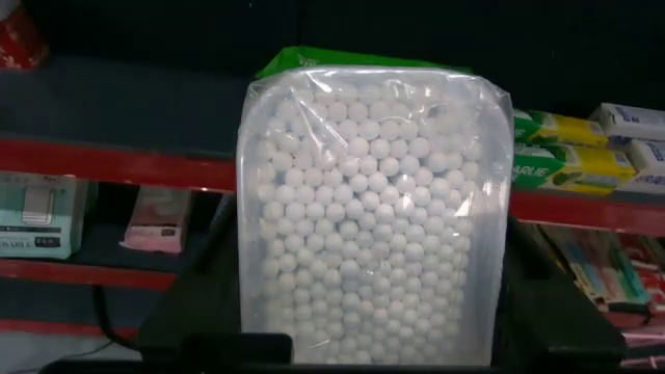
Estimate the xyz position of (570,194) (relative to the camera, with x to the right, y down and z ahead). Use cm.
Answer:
(28.8, 1.0, 40.0)

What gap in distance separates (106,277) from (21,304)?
564 mm

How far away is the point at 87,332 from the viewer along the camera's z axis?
1.041 meters

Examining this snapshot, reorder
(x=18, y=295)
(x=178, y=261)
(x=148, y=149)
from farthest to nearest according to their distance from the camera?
(x=18, y=295), (x=178, y=261), (x=148, y=149)

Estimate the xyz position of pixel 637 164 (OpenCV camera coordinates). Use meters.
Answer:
(0.352, -0.025, 0.382)

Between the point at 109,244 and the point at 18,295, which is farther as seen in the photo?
the point at 18,295

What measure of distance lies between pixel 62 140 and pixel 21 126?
0.050 metres

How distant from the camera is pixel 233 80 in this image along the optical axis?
0.454 m

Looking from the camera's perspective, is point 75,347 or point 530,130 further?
point 75,347

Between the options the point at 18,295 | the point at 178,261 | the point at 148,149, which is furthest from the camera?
the point at 18,295

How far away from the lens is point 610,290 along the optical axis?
770mm

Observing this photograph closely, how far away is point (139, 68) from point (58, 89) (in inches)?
3.72

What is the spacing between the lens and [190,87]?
0.435 metres

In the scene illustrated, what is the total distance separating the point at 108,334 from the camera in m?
1.010

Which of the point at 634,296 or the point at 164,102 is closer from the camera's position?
the point at 164,102

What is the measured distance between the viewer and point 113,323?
102.7cm

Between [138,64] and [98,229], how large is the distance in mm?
461

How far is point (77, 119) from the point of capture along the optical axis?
0.382 metres

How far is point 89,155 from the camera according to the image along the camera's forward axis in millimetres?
371

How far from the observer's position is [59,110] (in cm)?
38.7

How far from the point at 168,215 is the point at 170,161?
417mm

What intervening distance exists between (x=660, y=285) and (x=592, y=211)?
643 millimetres

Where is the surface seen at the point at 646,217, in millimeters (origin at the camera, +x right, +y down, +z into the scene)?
(390, 39, 411)
